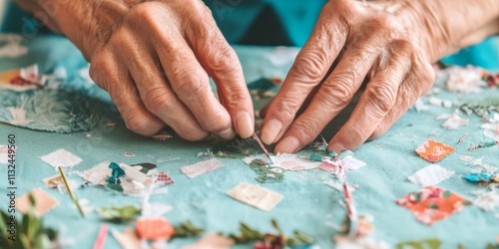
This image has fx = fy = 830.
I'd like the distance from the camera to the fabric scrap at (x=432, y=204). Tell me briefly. Roughly 43.7 centimetres from the viewpoint.
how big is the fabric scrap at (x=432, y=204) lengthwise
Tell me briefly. 3.8 centimetres, roughly.
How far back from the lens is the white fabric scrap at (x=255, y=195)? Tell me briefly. 44.4 centimetres, roughly.
